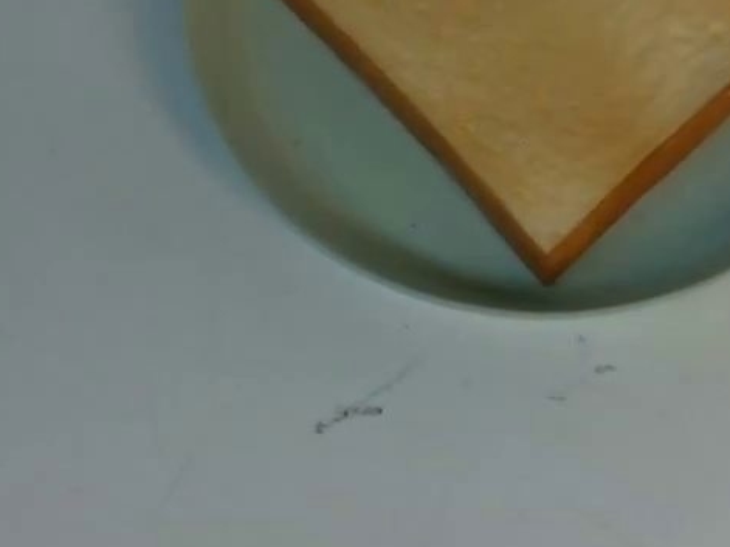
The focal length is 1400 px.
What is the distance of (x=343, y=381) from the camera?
358mm

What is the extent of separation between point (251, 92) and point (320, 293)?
5.6 cm

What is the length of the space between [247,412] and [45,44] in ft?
0.39

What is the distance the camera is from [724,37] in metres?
0.34

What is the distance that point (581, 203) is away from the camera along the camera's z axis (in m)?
0.34

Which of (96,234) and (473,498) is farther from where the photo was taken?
(96,234)

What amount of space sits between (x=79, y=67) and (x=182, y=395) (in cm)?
9.8

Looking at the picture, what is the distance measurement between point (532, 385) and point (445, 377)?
0.02 m

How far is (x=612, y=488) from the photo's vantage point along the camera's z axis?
13.22 inches

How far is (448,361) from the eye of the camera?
1.163 ft

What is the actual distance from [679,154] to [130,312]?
144mm

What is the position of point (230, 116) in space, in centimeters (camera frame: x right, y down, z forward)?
(-3.3, -4.0, 37.2)

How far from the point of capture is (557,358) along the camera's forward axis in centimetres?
35.0

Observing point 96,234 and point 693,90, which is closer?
point 693,90

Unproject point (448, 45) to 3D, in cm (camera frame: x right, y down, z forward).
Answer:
(2.1, -5.7, 35.7)

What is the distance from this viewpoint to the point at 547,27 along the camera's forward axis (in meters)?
0.35

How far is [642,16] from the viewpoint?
35.0 centimetres

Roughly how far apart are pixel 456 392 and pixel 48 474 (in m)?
0.10

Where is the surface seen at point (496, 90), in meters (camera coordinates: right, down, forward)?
(0.032, -0.046, 0.351)

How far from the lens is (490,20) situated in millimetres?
357
